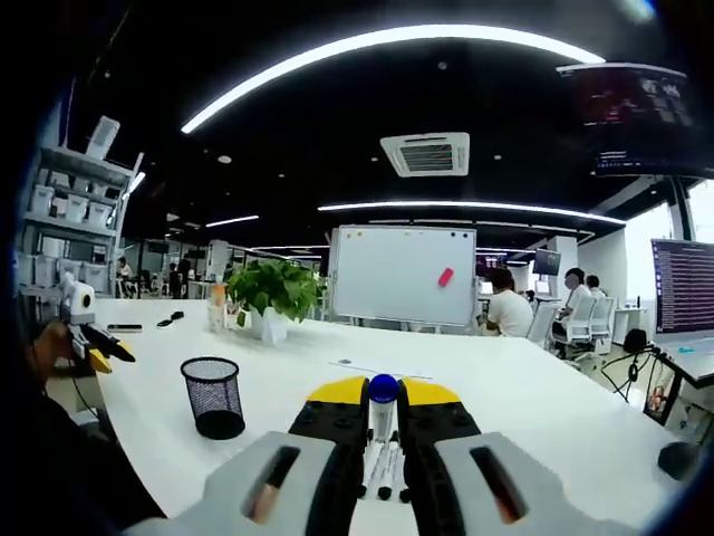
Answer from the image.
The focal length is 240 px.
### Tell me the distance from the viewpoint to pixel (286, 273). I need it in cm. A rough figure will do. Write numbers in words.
eighty-one centimetres

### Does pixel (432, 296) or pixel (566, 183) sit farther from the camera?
pixel (566, 183)

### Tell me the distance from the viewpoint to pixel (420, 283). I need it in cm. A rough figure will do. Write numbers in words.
one hundred forty-two centimetres

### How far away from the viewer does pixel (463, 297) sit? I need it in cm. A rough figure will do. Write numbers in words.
one hundred thirty-four centimetres

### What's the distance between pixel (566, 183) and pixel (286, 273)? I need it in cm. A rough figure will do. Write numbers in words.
four hundred one centimetres

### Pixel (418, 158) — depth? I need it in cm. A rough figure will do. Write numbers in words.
two hundred forty-eight centimetres

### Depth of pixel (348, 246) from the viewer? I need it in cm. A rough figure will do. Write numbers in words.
one hundred fifty-five centimetres

